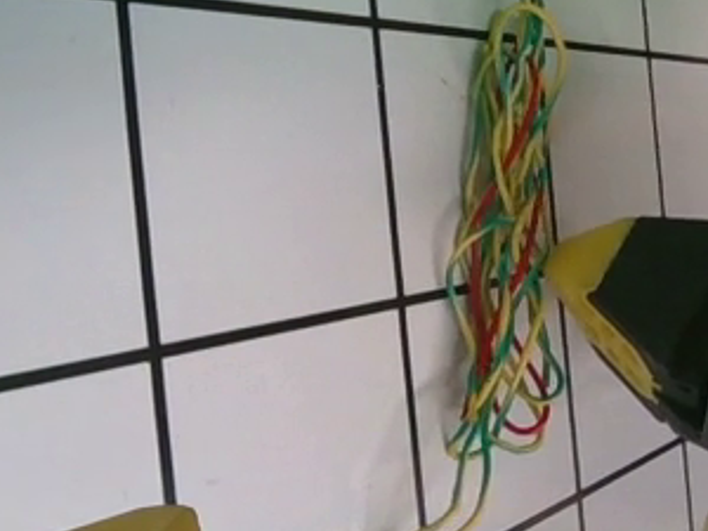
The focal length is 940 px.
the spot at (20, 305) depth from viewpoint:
242 mm.
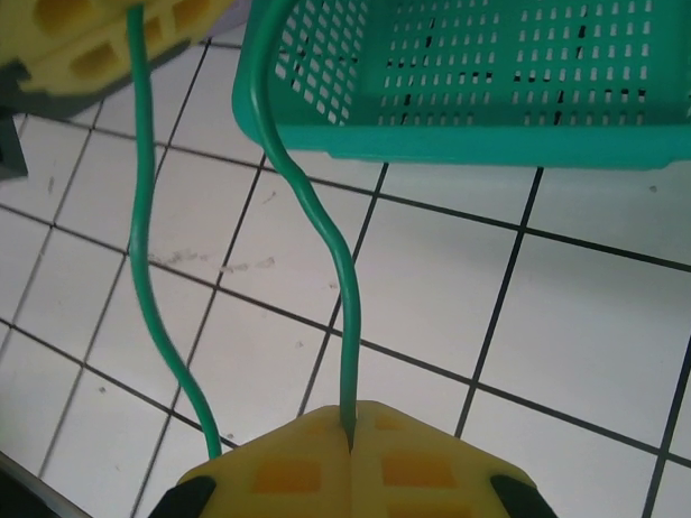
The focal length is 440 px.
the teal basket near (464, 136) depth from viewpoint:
191 mm.
